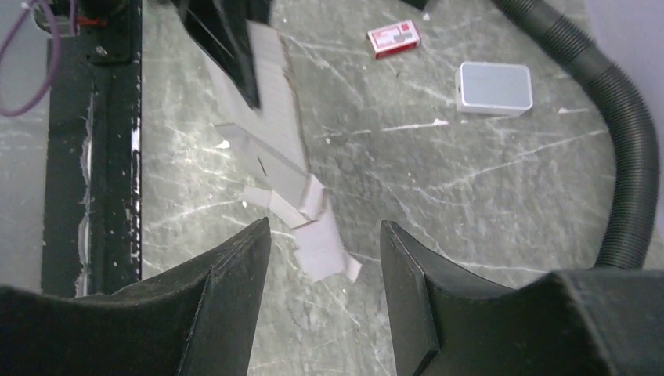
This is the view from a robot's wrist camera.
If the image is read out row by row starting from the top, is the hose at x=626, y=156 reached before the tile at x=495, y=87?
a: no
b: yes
a: no
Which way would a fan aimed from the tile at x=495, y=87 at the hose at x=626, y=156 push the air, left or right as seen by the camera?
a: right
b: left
a: right
